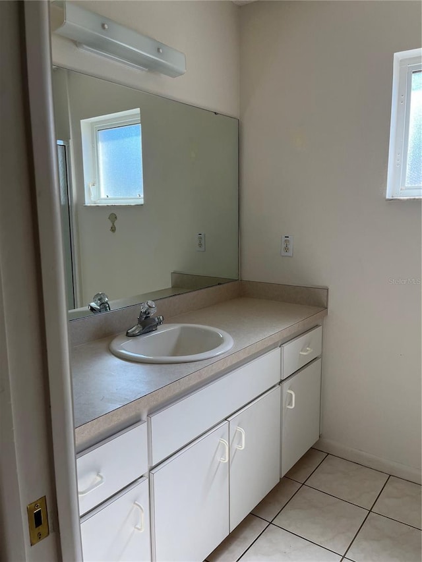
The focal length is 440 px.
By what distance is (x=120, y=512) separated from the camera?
3.88 ft

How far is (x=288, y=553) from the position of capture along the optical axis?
5.62 ft

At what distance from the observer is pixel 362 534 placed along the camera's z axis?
5.93 feet

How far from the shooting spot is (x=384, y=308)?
2.13m

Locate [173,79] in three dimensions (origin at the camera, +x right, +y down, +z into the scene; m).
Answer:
(-0.18, -0.94, 2.03)

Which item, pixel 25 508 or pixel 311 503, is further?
pixel 311 503

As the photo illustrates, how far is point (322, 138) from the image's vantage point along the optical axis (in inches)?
86.7

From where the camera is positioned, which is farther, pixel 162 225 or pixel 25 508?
pixel 162 225

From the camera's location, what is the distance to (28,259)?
0.43 meters

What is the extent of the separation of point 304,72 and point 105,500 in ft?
6.87

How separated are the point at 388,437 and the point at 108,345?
4.94 feet

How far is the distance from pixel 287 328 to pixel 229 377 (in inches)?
17.4

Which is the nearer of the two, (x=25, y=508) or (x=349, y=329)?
(x=25, y=508)

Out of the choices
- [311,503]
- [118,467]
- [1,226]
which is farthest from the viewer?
[311,503]

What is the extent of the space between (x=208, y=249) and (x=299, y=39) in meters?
1.16

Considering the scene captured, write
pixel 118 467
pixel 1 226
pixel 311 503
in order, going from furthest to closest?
pixel 311 503 > pixel 118 467 > pixel 1 226

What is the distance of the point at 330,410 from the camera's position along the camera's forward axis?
2.38 metres

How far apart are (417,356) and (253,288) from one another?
0.92m

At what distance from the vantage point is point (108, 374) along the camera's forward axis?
137 cm

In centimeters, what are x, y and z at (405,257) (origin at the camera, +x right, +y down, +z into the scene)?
(91, -11, 204)

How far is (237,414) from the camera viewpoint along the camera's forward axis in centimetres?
163

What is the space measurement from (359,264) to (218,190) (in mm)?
845

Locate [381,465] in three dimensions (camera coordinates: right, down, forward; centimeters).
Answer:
(88, 95, 224)
